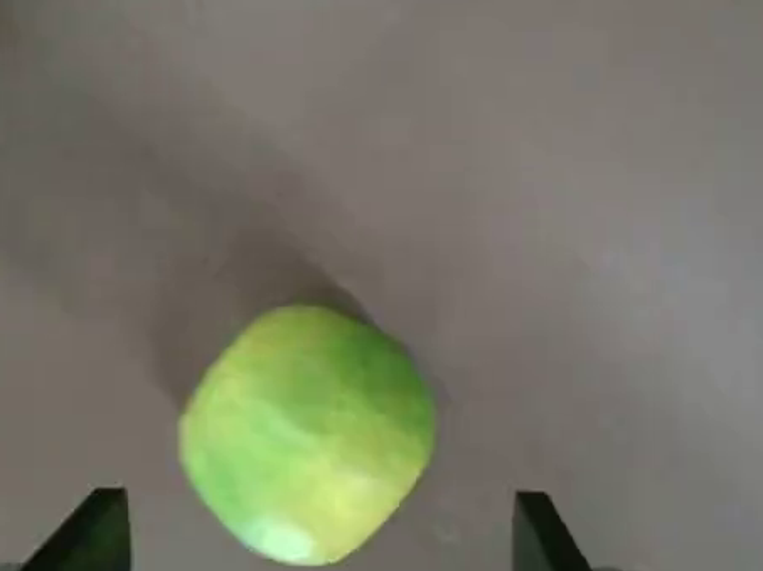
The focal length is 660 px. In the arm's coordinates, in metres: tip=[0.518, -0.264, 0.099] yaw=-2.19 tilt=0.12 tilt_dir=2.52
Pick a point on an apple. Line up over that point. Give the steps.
Apple: pixel (307, 432)
Spot straight below the gripper: (333, 436)
Error right in the picture ~ -0.008 m
Error up in the picture ~ 0.001 m
Picture right, in the arm's axes = (cos(yaw), sin(yaw)) = (cos(-2.19), sin(-2.19)) = (-0.580, -0.814)
Picture up, in the arm's axes = (-sin(yaw), cos(yaw)) = (0.814, -0.580)
Move = error right * picture right + error up * picture up = -0.008 * (-0.580, -0.814) + 0.001 * (0.814, -0.580) = (0.005, 0.006) m
New position = tip + move = (0.518, -0.264) + (0.005, 0.006) = (0.523, -0.258) m
Length of the move = sqrt(0.005**2 + 0.006**2) = 0.008 m
Already lined up (within 0.02 m)? 0.008 < 0.02, so yes
